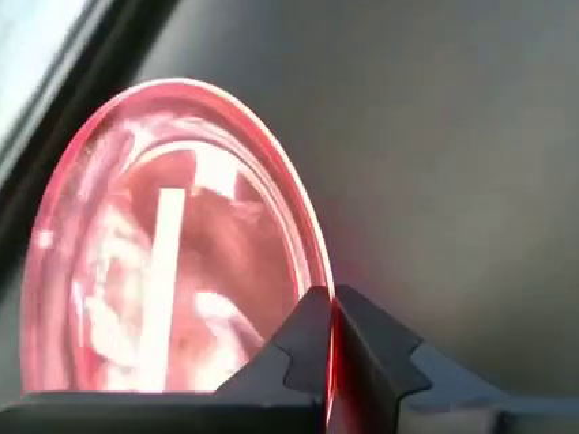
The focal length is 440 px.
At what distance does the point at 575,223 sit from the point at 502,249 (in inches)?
0.81

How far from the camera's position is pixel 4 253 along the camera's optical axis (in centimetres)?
21.3

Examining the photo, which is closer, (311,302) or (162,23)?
(311,302)

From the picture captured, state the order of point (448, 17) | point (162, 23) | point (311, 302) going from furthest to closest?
point (162, 23), point (448, 17), point (311, 302)

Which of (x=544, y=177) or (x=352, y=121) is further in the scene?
(x=352, y=121)

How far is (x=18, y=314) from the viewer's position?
20.1 cm

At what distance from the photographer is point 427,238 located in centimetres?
14.0

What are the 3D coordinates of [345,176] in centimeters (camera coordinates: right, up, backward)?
(2.0, 1.4, -15.6)

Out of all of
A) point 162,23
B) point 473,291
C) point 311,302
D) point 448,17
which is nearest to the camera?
point 311,302

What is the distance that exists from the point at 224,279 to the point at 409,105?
87mm

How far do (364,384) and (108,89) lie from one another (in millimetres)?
195

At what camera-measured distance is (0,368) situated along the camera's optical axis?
0.646 feet

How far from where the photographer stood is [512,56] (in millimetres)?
144

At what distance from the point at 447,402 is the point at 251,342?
93 mm

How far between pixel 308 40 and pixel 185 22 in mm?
66

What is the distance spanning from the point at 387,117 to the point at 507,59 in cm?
4.2

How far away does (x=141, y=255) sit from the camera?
163 millimetres

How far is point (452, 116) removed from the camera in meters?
0.147

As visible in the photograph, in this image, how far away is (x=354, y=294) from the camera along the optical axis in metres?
0.099

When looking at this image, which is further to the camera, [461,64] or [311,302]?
[461,64]

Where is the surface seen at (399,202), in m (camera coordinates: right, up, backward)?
(0.036, 0.005, -0.146)

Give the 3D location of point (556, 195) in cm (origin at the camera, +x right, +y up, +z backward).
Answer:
(7.8, 0.6, -12.9)

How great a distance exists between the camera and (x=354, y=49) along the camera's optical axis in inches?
6.61
